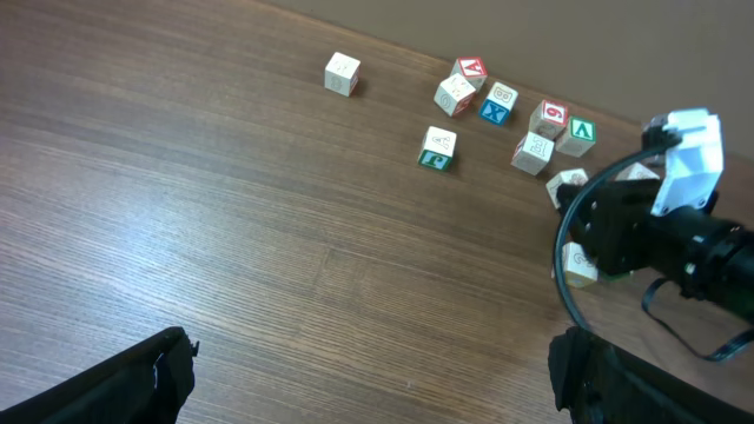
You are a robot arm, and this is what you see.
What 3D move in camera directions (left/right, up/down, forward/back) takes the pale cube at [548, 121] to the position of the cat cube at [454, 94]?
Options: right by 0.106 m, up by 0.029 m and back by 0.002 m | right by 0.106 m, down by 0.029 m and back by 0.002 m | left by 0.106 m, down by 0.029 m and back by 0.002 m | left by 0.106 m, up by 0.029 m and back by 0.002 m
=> left by 0.106 m, up by 0.029 m and back by 0.002 m
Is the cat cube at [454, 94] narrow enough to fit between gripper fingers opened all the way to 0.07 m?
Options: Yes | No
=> Yes
